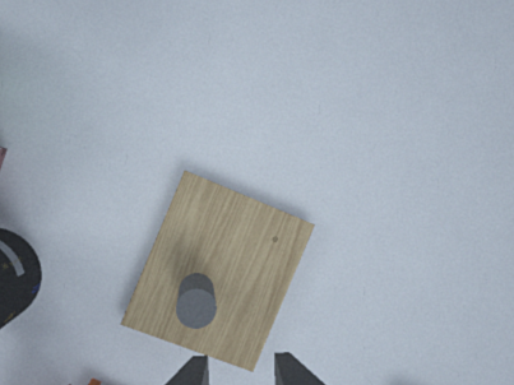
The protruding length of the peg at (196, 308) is 0.04m.
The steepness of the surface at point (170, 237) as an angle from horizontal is 0 degrees.
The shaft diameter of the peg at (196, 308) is 0.03m.
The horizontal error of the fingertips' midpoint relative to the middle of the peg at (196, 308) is 0.03m.
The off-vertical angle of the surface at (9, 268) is 0 degrees.
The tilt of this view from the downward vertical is 9 degrees.
